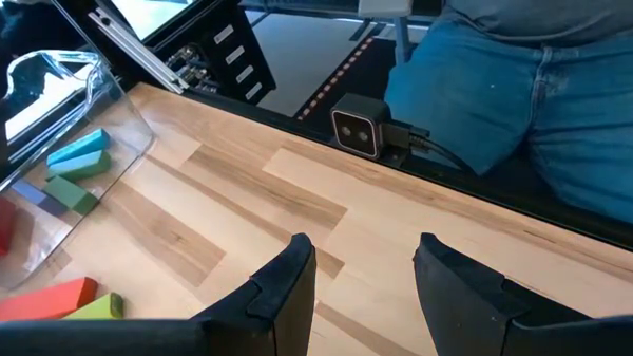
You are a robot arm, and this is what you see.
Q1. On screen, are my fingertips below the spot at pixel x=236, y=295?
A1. no

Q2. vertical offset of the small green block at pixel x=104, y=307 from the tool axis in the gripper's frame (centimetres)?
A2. down by 13.0 centimetres

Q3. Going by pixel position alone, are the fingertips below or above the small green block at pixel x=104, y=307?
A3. above

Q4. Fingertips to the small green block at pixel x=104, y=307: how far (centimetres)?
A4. ~27.3 centimetres

